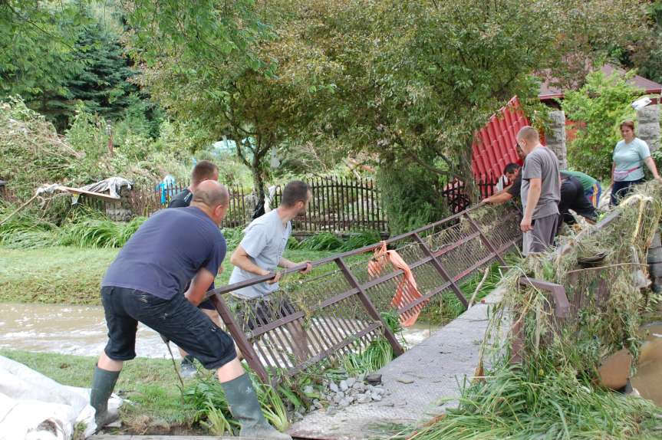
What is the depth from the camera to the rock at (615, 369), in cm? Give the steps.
Opposite edges: (617, 351), (617, 389)
Real size parallel to the image plane ~ 26.6 cm
Apparent size = 389 - 351 = 38 px
Focal length ~ 680 px
Distance from the camera = focal length * real size / apparent size = 680 * 26.6 / 38 = 476.0 cm
